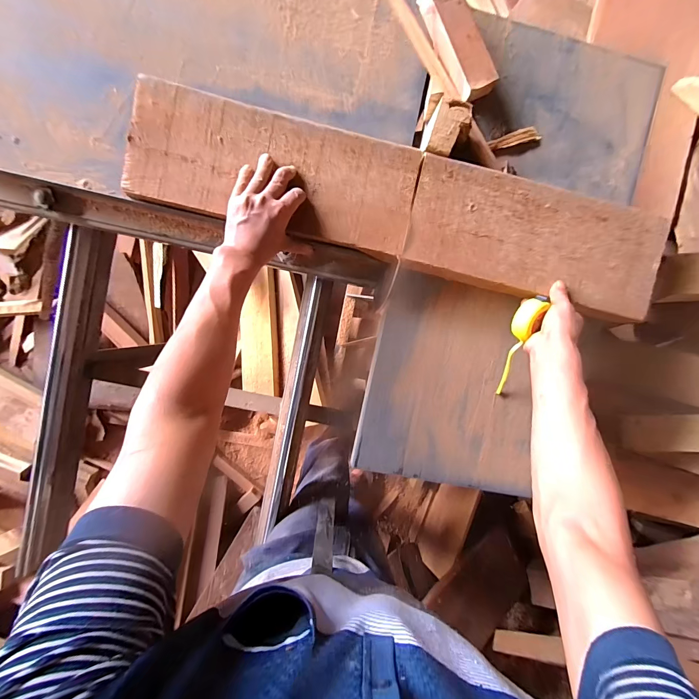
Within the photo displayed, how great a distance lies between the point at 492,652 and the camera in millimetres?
1083

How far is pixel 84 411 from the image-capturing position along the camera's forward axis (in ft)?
2.05

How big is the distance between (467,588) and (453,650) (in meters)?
1.11

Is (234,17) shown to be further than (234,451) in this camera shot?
No

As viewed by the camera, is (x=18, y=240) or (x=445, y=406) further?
(x=18, y=240)

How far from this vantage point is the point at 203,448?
29.7 centimetres

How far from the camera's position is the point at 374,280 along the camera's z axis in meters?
0.56

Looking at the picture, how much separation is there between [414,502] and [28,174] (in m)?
1.43

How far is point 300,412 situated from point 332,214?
0.36 meters

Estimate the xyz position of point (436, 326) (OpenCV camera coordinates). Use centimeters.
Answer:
(15.6, -4.1, 57.0)

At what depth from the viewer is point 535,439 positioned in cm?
41.3

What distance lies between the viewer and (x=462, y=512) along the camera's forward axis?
1190 millimetres

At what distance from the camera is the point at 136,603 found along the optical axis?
0.20 meters

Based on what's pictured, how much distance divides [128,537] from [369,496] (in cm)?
117.8

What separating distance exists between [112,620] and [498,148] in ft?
2.43

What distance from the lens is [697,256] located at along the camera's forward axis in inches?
29.09

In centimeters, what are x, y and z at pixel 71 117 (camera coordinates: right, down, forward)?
(-43.4, -36.1, 49.9)

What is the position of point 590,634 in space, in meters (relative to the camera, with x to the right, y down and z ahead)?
(0.196, 0.233, 0.261)

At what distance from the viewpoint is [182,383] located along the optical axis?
0.993 ft

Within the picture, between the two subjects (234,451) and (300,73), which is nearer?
(300,73)

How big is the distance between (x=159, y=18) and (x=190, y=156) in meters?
0.24
